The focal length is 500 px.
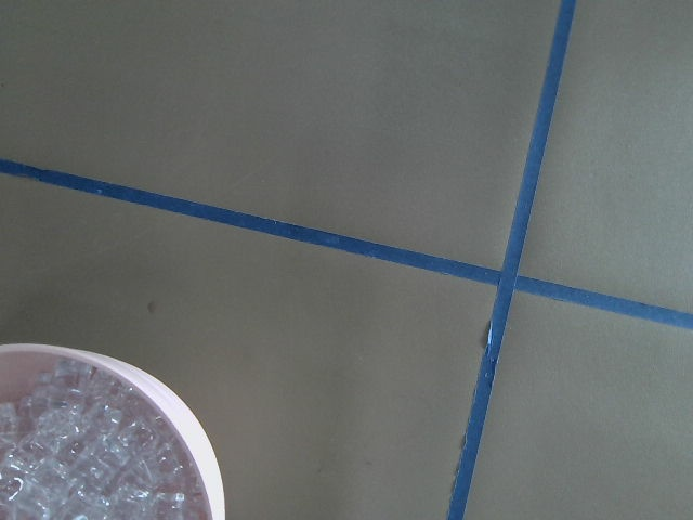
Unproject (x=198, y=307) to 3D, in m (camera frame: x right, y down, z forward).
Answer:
(-0.103, 0.034, 0.347)

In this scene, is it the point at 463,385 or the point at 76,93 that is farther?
the point at 76,93

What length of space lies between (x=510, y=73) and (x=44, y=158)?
33.4 centimetres

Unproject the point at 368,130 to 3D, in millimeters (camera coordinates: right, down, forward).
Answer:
(14, -89, 348)

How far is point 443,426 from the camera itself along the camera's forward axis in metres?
0.334

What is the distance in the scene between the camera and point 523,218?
1.113 feet

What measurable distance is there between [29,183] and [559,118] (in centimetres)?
37.5

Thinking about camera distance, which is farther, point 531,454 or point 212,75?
point 212,75

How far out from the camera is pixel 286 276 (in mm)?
345

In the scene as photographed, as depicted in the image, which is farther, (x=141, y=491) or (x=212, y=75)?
(x=212, y=75)

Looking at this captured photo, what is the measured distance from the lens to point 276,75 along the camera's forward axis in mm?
353

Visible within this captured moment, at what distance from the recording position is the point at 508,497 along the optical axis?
330 millimetres

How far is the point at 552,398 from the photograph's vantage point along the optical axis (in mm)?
332

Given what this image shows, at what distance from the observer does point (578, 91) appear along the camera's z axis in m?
0.343

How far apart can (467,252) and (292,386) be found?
0.149m

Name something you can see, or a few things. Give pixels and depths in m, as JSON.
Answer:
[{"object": "ice", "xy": [65, 454], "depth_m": 0.296}]

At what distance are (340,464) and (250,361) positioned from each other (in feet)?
0.301

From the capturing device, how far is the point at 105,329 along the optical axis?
34.9 cm
